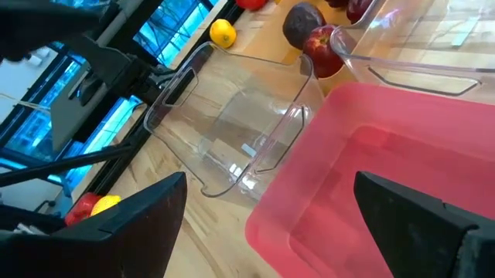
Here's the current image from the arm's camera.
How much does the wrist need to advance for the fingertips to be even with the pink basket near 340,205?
The forward distance from the fingertips along the gripper's axis to the pink basket near 340,205 is 13.0cm.

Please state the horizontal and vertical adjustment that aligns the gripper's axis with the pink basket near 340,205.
To center the pink basket near 340,205 on the tool axis, the gripper moves 8.3cm to the right and 10.2cm down.

